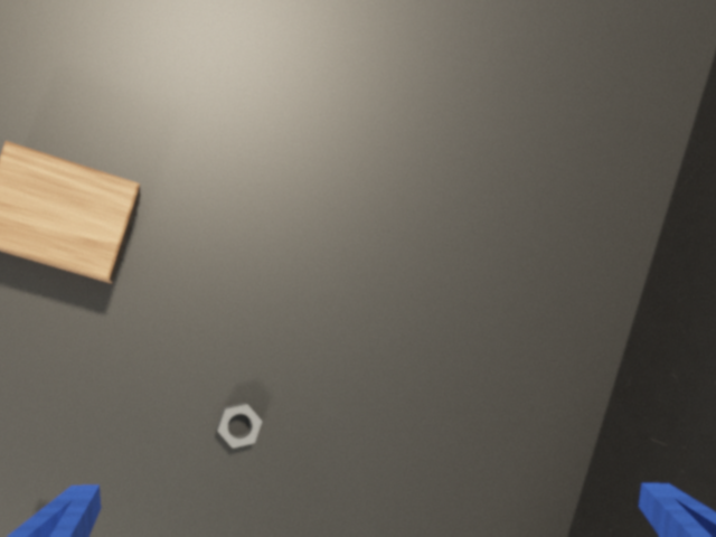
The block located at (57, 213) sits 32.9 centimetres from the camera.
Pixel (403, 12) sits 41.9 centimetres from the camera.
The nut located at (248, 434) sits 37.0 centimetres from the camera.
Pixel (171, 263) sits 37.5 centimetres from the camera.
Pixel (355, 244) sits 40.2 centimetres from the camera.
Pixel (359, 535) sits 39.1 centimetres from the camera.
